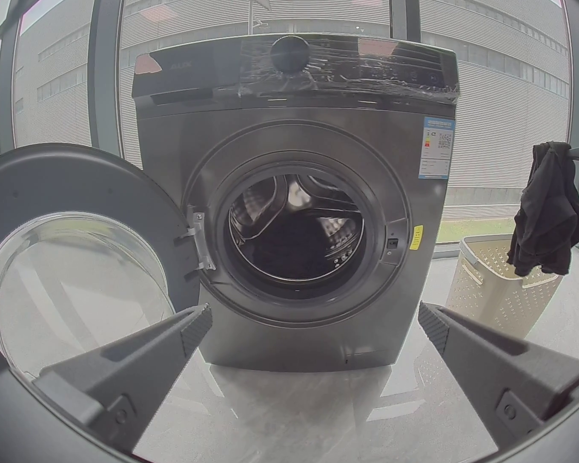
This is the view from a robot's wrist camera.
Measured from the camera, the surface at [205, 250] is 45.5 centimetres away.
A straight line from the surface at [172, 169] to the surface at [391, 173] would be 39.5 centimetres long.
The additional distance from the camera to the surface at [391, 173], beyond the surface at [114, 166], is 9.2 centimetres.
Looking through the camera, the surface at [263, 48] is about 27.2 centimetres away.
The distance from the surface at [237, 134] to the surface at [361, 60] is 23.3 centimetres.
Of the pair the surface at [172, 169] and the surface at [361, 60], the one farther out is the surface at [172, 169].
